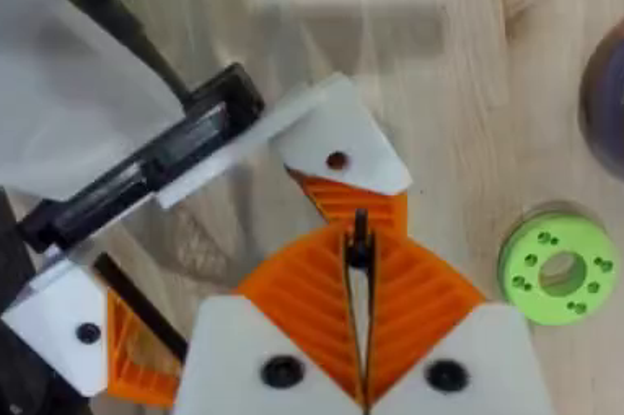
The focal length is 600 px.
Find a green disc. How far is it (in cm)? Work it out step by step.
Position in the image: (558, 262)
Opposite edges: (499, 269), (616, 269)
Size in the image = 616 - 499 = 117 px
True size: about 9.2 cm
Depth = focal length * true size / size in the image = 600 * 9.2 / 117 = 47.2 cm
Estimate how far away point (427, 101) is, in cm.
42.0
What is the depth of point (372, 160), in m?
0.24
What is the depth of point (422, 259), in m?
0.18
